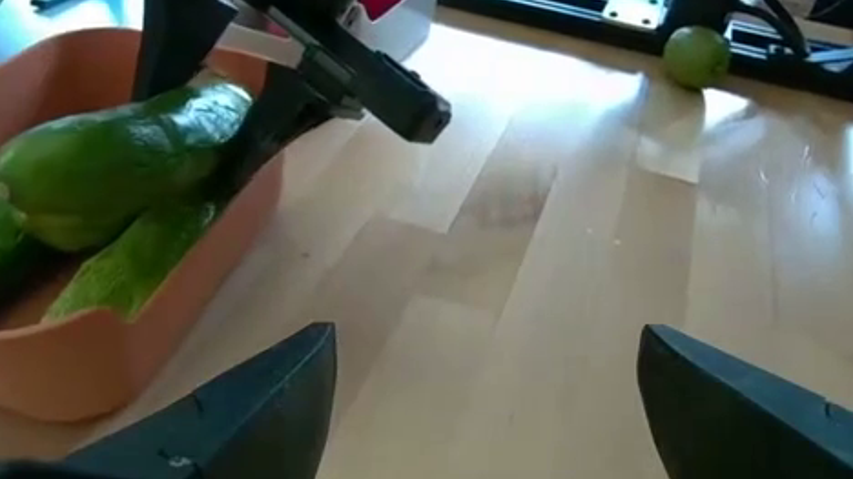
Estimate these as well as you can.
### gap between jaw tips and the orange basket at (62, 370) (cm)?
18.1 cm

